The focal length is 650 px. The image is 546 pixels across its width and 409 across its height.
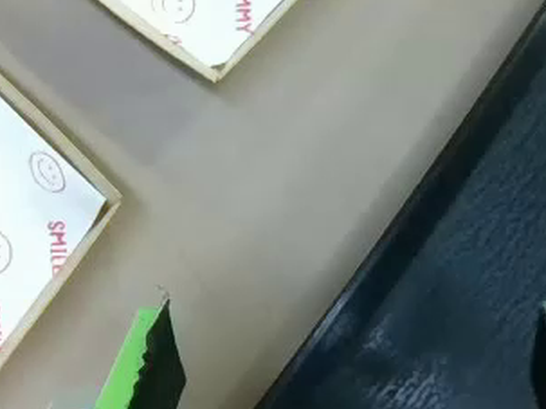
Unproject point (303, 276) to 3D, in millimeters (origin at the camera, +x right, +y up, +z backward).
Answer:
(12, -28, -253)

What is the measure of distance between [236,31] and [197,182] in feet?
0.208

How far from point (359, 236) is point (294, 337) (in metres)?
0.047

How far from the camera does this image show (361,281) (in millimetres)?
230

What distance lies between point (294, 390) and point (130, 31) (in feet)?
0.512

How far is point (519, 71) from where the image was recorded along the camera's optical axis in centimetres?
24.2

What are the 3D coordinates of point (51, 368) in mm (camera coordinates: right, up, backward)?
(-89, -66, -248)

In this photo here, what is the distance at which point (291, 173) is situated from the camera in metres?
0.255

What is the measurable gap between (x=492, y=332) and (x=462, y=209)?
2.01 inches

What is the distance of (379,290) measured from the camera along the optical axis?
244 millimetres

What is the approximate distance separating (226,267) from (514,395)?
127 millimetres

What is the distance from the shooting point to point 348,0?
261 millimetres

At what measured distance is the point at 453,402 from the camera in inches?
9.65

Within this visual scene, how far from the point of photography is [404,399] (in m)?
0.245

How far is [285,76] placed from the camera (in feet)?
0.846

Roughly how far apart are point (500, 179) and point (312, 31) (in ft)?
0.319

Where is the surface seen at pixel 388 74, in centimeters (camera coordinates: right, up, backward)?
(4.7, 5.2, -25.9)

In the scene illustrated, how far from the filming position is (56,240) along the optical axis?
9.89 inches
